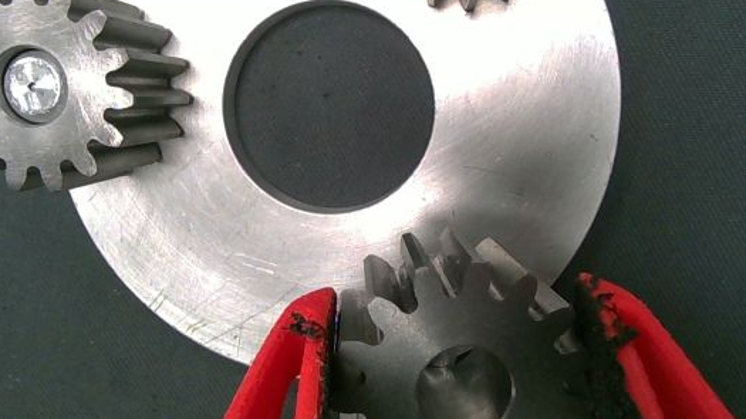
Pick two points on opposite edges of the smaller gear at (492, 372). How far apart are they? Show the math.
Physical size ≈ 3.8 cm
Opposite edges: (337, 356), (581, 382)
Apparent size = √((581 − 337)² + (382 − 356)²) = 245 px
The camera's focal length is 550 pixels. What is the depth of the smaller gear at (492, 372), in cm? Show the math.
Distance from the camera = focal length × physical size / apparent size = 550 × 3.8 / 245 = 8.5 cm
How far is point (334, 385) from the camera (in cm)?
8.4
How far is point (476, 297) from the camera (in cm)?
8.4
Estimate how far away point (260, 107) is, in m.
0.14
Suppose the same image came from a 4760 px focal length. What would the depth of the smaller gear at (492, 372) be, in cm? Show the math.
Distance from the camera = focal length × physical size / apparent size = 4760 × 3.8 / 245 = 73.8 cm
